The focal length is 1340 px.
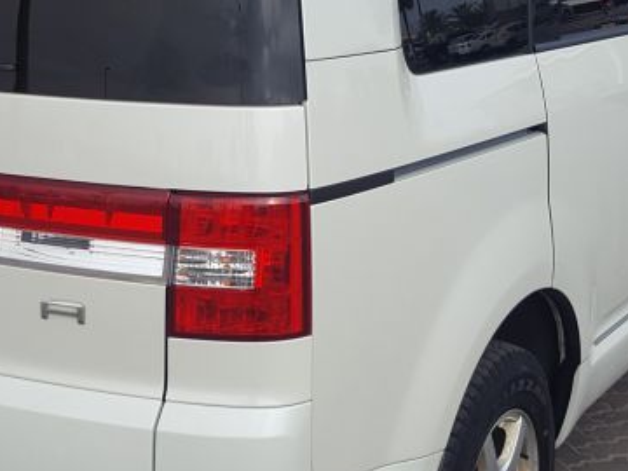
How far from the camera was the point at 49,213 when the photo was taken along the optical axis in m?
2.23

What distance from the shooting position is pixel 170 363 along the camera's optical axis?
222 centimetres

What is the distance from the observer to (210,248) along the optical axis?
218 cm

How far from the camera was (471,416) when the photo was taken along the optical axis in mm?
2739

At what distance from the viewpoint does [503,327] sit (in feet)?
9.88

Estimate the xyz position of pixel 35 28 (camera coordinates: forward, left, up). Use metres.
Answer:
(2.24, 0.47, 0.35)

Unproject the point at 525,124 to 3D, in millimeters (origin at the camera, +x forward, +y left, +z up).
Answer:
(2909, -446, 235)

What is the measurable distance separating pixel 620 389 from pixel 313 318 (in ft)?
9.25

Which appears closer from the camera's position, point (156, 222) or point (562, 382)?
point (156, 222)

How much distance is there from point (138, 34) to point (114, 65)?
0.07m

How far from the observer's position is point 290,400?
7.40 feet

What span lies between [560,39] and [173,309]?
1.36 metres

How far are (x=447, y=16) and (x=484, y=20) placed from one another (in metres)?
0.17

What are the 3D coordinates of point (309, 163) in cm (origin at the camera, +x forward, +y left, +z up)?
(221, 1, 12)

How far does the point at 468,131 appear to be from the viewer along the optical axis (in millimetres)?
2675

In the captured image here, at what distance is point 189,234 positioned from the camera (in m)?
2.18

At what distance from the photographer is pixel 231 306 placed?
2206mm

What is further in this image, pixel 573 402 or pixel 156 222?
pixel 573 402

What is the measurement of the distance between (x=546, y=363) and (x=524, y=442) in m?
0.26

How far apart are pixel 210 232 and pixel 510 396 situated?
98 centimetres
